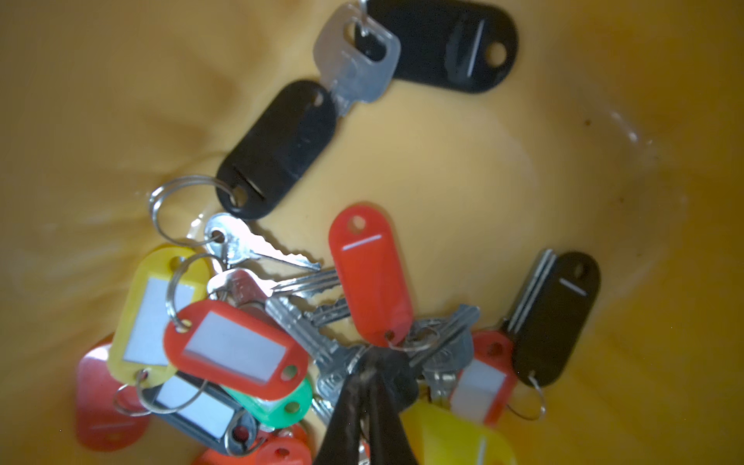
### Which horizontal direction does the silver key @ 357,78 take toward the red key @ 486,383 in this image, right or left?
right

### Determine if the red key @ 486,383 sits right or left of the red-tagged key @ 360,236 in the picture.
right

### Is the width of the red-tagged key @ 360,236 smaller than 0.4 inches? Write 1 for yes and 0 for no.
0

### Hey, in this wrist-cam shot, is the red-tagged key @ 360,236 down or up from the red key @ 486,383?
up

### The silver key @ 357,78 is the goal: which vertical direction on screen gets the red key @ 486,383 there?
up

